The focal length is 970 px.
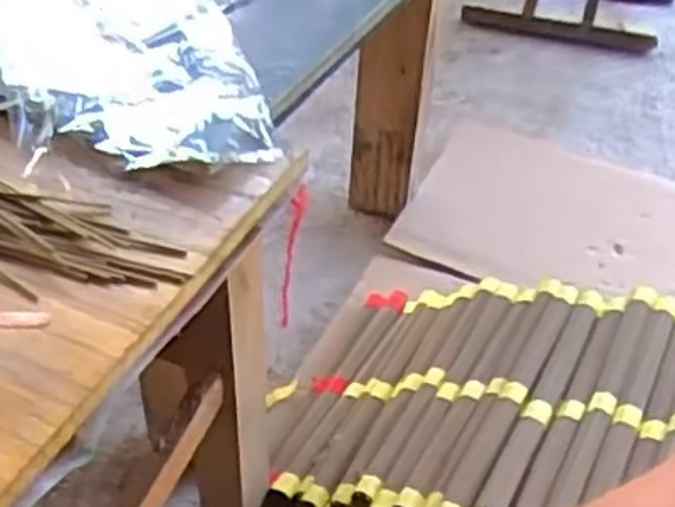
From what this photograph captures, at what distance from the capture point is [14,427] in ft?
1.526

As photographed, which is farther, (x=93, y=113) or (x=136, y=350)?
(x=93, y=113)

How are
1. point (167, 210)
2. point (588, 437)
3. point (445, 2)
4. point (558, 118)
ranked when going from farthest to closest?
point (445, 2), point (558, 118), point (588, 437), point (167, 210)

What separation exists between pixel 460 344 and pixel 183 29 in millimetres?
411

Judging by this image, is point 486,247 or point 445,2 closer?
point 486,247

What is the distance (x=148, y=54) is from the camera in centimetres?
69.3

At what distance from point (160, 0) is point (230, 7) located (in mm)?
55

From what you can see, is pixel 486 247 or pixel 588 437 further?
pixel 486 247

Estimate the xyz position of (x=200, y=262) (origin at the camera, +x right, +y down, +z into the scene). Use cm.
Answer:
(-8.1, 0.5, 56.5)

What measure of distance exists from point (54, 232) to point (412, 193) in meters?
0.770

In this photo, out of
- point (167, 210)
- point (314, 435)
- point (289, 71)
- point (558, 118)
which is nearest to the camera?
point (167, 210)

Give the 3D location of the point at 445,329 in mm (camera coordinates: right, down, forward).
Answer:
(106, 78, 992)

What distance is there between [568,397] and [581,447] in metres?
0.056

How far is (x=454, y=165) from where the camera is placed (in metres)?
1.351

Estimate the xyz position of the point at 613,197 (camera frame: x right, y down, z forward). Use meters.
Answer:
(0.345, -0.068, 1.311)

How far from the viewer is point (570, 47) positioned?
1596 mm

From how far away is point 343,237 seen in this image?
1248 millimetres

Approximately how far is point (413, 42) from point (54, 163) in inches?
24.31

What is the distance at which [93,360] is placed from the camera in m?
0.504

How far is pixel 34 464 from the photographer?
455 millimetres

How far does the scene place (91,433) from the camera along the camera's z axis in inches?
19.61

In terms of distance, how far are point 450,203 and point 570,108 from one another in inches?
12.05

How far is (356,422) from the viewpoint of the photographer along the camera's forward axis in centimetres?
93.9
